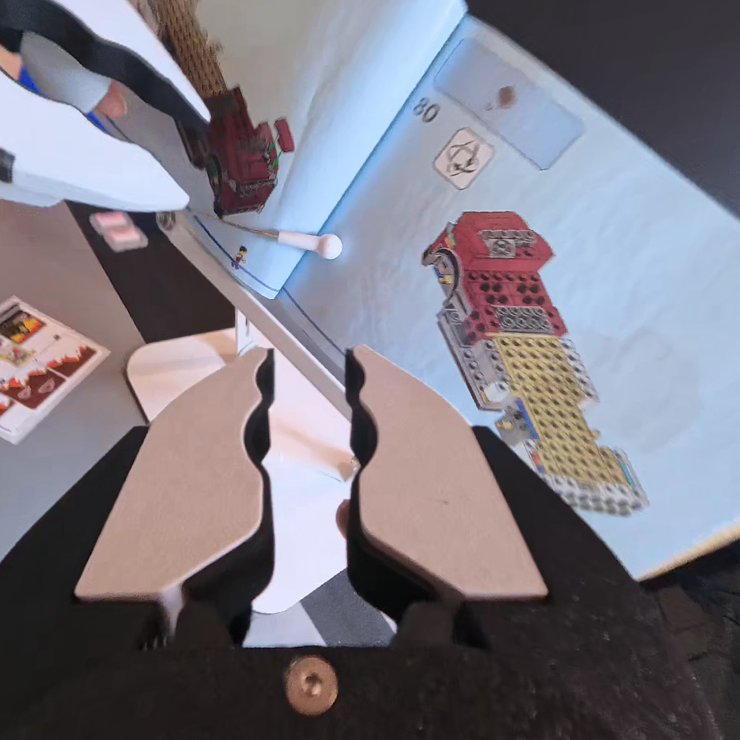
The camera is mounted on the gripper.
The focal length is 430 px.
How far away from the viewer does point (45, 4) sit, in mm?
Its depth is about 124 mm.
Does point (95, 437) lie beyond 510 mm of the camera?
no
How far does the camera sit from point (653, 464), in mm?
It's 172 mm away.
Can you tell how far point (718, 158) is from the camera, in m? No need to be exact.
Depth: 0.15 m.
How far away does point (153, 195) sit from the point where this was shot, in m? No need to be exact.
Looks like 0.15 m.
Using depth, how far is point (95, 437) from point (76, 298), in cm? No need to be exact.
About 13 cm apart.
